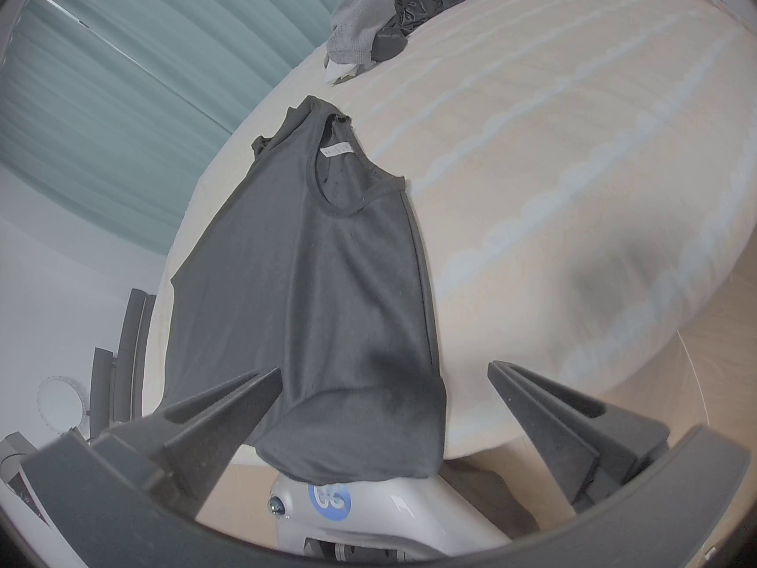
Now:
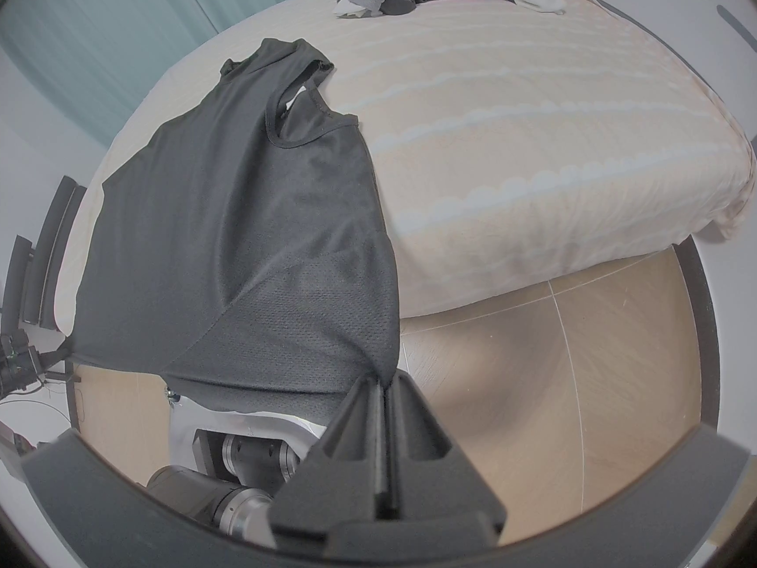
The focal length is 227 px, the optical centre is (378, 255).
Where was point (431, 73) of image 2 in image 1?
[476, 121]
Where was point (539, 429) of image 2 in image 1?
out of view
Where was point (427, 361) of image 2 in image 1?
hidden
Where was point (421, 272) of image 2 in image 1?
hidden
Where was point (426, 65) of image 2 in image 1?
[463, 112]
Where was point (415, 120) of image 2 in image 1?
[492, 213]
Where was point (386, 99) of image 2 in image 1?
[436, 184]
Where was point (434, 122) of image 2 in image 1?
[523, 209]
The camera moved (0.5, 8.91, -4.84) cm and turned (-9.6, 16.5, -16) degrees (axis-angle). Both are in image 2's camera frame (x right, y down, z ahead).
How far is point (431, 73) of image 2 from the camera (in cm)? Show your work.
Match in image 1: (476, 121)
Lens distortion: too large to triangulate
Depth by eye ≈ 20.9 cm
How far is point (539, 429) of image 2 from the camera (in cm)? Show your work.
Match in image 1: out of view, so can't triangulate
Depth by eye ≈ 39.3 cm
